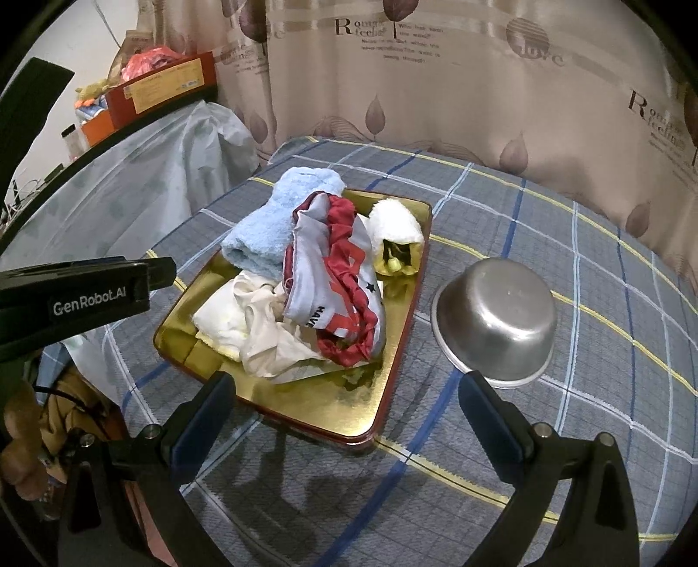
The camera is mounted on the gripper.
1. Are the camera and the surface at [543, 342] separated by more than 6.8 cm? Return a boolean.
true
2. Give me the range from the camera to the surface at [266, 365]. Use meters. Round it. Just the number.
0.16
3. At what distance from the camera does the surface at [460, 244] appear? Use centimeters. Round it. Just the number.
29
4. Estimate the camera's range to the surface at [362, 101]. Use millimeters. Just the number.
460
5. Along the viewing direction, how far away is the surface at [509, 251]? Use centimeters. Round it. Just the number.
28
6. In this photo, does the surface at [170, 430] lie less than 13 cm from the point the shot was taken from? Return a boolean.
true
